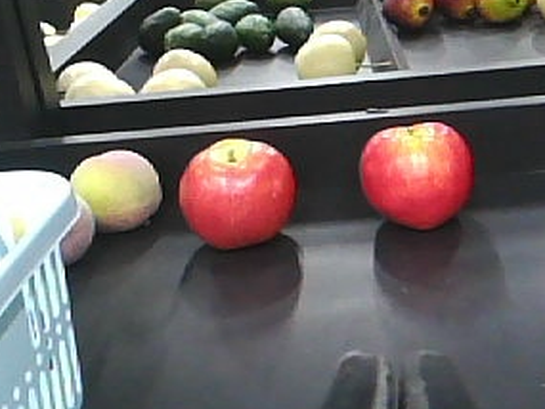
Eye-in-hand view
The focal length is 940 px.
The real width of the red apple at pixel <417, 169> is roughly 3.8 inches.
